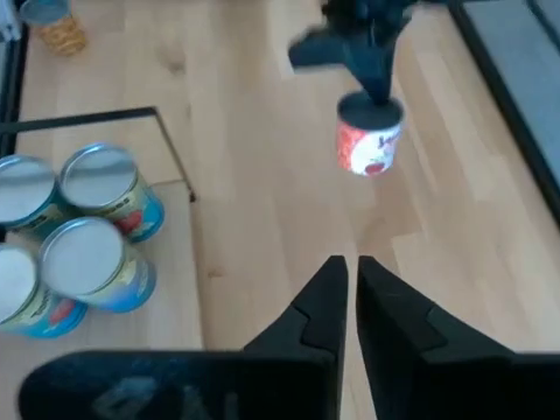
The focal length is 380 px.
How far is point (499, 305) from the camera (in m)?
0.475
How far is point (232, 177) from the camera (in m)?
0.518
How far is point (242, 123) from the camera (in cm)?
55.6
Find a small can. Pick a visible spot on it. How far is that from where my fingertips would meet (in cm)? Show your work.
Where the fingertips would meet: pixel (356, 274), depth ~ 10.9 cm
Small can: pixel (104, 187), depth ~ 34.8 cm
Forward = object depth - fingertip depth = 34.8 - 10.9 = 23.9 cm
Right of the fingertips ~ -20.9 cm
Down from the fingertips ~ -4.0 cm
Total distance = sqrt(forward**2 + right**2 + down**2) = sqrt(23.9**2 + (-20.9)**2 + (-4.0)**2) = 32.0 cm
